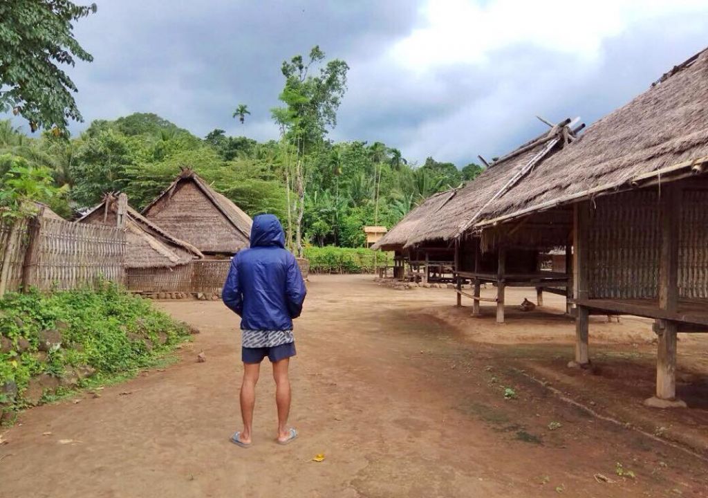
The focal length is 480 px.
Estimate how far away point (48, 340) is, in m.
5.25
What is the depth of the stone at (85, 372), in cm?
534.8
